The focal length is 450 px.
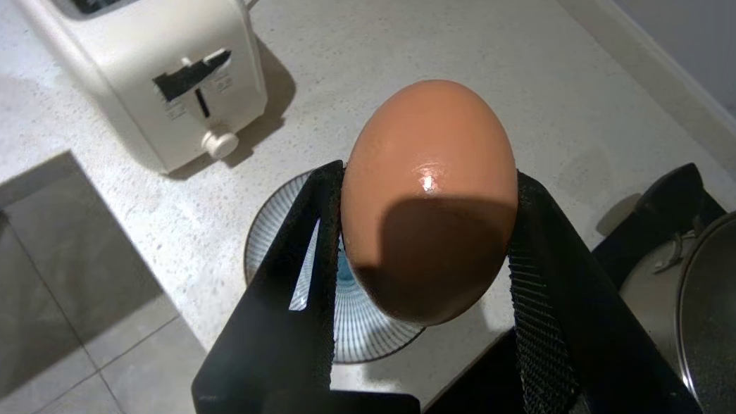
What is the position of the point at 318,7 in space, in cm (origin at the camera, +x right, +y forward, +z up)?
(-5.4, 49.9, 22.0)

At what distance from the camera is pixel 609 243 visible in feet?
1.419

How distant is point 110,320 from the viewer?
1.140 meters

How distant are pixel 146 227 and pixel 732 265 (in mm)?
481

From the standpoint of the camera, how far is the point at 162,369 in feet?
3.656

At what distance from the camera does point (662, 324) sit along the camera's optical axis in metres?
0.315

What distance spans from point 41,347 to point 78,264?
8.19 inches

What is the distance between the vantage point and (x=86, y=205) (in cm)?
122.3

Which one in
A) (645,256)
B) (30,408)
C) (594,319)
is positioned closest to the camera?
(594,319)

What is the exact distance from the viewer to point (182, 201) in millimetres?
417

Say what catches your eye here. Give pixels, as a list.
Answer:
- egg (429, 203)

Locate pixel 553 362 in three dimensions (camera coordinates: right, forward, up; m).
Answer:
(0.033, 0.079, -0.027)

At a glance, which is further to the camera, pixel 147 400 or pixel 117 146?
pixel 147 400

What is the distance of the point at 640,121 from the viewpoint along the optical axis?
0.494 metres

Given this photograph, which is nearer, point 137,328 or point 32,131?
point 32,131

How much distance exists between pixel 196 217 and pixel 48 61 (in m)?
0.222

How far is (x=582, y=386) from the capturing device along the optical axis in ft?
0.221

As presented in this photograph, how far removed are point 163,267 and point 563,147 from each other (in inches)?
16.03
